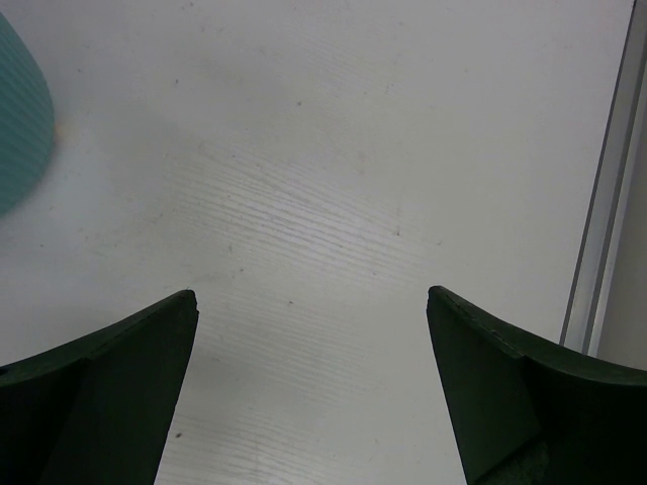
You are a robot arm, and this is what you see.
- please estimate depth for point (536, 469)
- 7.4 centimeters
- how far away is point (459, 413) from the camera in this shot
- 11.4 centimeters
- How far away from the viewer does point (23, 399) sit?
- 6.4 centimeters
- Where along the depth axis is point (187, 281), counting from the camera?
- 26.7 centimeters
- What's the camera depth reading for point (405, 78)?
- 32.6 centimeters
- So how far away from us is point (250, 153) in this picture?
- 28.6 centimeters
- Camera-to-point (207, 14) range?
- 28.5 centimeters
- How far are point (459, 413) and point (207, 14) from each other?
- 30.1 centimeters
